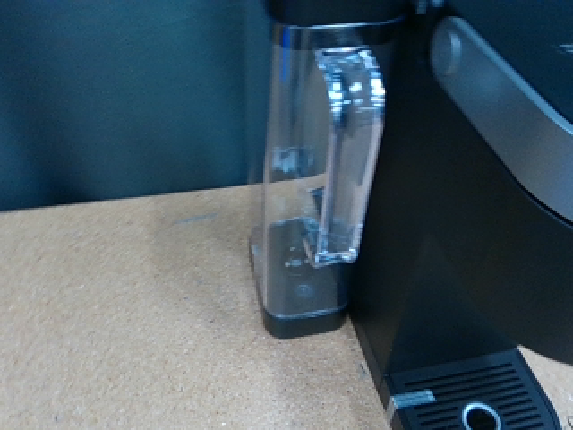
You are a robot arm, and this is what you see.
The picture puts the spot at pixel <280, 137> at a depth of 33 cm.
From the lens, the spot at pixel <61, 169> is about 58 cm away.
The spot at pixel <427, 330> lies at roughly 40 cm from the camera.
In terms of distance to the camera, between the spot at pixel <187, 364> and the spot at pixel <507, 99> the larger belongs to the spot at pixel <187, 364>.
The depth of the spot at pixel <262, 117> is 35 cm.
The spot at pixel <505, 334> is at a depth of 26 cm.
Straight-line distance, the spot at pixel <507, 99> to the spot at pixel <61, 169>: 49 cm.
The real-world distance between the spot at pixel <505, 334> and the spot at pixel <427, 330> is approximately 14 cm.
